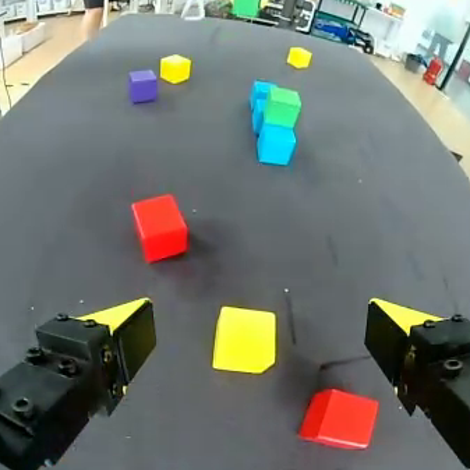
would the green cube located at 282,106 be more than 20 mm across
Yes.
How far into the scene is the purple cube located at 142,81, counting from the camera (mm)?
300
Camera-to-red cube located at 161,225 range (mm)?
176
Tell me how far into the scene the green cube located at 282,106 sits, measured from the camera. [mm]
267
